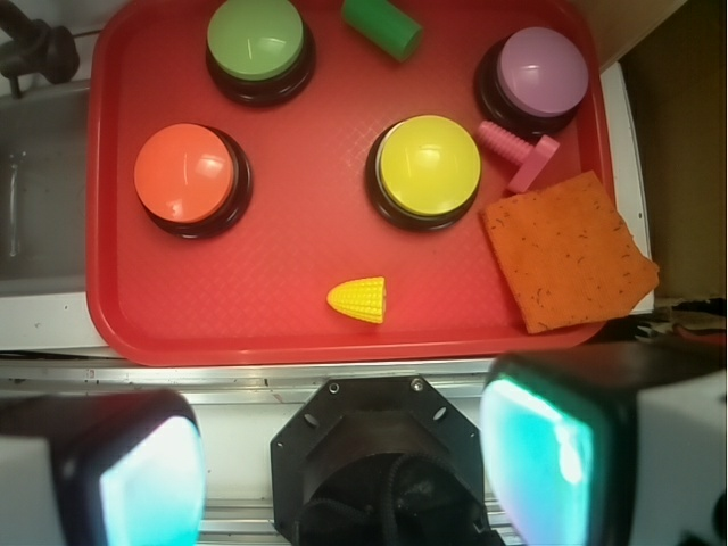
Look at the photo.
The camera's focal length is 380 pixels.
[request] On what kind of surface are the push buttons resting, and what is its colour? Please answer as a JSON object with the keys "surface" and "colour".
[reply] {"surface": "tray", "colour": "red"}
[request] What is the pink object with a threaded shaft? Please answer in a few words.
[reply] A toy bolt
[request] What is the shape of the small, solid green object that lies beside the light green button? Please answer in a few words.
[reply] A cylinder
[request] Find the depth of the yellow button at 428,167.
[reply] It's 26.1 cm away.
